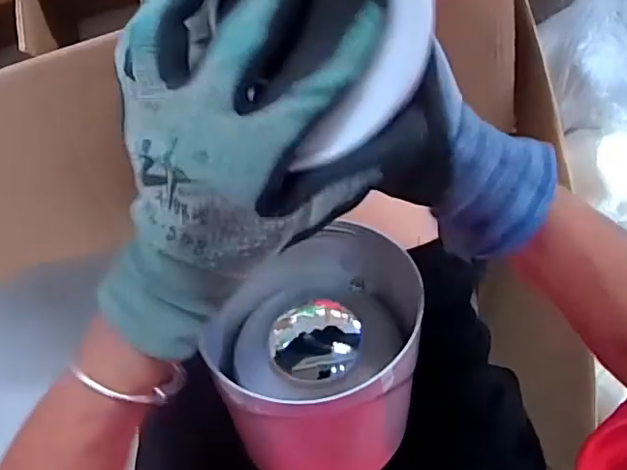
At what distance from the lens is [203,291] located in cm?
25.7

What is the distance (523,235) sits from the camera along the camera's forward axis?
0.885 ft

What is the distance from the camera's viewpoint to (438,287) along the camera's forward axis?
16.22 inches

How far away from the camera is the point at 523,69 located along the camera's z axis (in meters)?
0.576

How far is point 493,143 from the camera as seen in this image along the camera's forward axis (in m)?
0.256

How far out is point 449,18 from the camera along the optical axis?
0.509 m

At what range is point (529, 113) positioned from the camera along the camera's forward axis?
60.3cm
